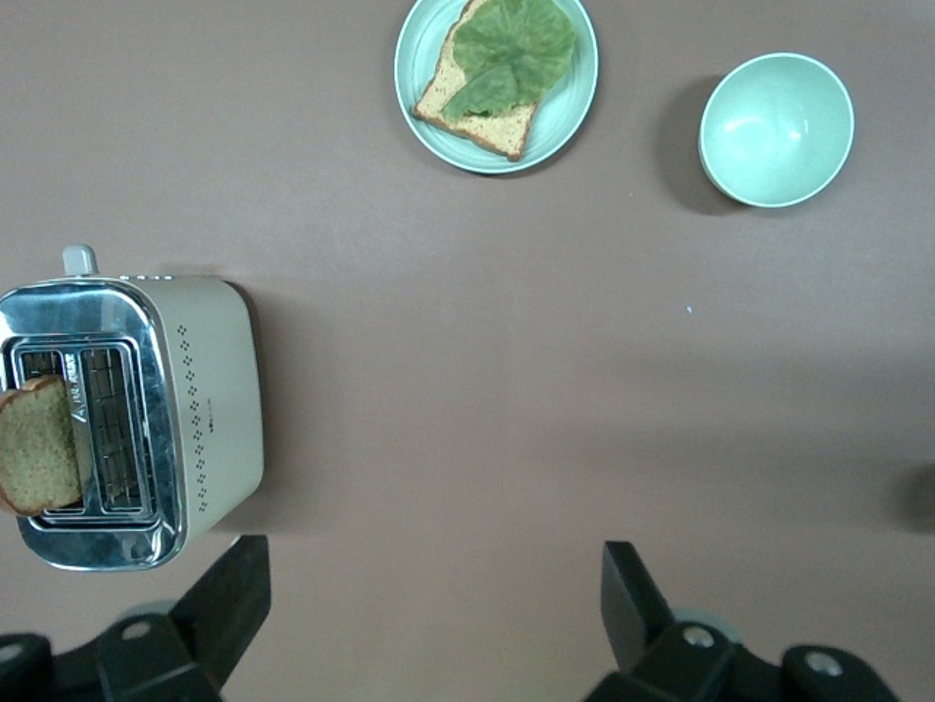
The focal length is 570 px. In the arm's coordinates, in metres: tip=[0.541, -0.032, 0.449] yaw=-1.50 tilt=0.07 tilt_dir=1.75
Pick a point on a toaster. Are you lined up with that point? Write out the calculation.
Toaster: at (140, 421)
Going straight down, the gripper lands at: (494, 374)
Offset right in the image ≈ -0.290 m
Offset up in the image ≈ -0.015 m
Image right, in the arm's axes = (cos(yaw), sin(yaw)) = (cos(-1.50), sin(-1.50)) = (0.071, -0.997)
Image up, in the arm's axes = (-sin(yaw), cos(yaw)) = (0.997, 0.071)
Move = offset right × image right + offset up × image up = -0.290 × (0.071, -0.997) + (-0.015) × (0.997, 0.071) = (-0.036, 0.288) m
New position = tip + move = (0.541, -0.032) + (-0.036, 0.288) = (0.505, 0.256) m
Length of the move = √((-0.036)² + 0.288²) = 0.290 m
Lined up (within 0.02 m)? 0.290 ≥ 0.02, so no
